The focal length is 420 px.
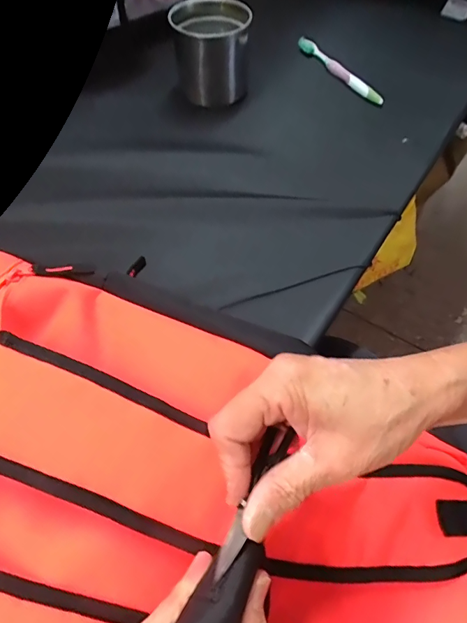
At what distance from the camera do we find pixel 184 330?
0.35m

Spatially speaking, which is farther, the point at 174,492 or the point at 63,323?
the point at 63,323

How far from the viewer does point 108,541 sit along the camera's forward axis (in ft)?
0.88

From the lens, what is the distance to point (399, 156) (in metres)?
0.57

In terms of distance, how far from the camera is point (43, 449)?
26.3cm

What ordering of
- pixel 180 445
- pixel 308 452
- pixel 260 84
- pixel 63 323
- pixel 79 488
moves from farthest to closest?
pixel 260 84 > pixel 63 323 > pixel 180 445 > pixel 79 488 > pixel 308 452

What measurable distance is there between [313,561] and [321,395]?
6.13 inches

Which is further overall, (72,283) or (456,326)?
(456,326)

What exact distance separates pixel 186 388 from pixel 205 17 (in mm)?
497

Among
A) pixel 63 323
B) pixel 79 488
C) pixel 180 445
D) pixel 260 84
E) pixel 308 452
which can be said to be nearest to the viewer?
pixel 308 452

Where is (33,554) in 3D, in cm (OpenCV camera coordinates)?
(-12.2, 14.8, 25.5)

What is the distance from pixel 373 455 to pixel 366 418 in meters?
0.02

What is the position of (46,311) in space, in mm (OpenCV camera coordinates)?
(-146, 0, 331)

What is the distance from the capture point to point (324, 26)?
917 mm

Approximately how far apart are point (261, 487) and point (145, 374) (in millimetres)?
138

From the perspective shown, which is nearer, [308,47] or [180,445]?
[180,445]

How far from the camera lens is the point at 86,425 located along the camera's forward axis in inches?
10.81

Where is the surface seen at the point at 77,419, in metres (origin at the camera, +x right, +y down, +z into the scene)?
(-0.101, 0.070, 0.275)

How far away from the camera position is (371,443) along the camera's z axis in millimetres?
208

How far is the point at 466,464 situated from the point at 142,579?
28.1cm

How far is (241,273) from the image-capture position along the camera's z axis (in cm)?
42.6

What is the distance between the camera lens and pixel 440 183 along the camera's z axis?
1.10m

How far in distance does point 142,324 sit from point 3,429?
0.12 m
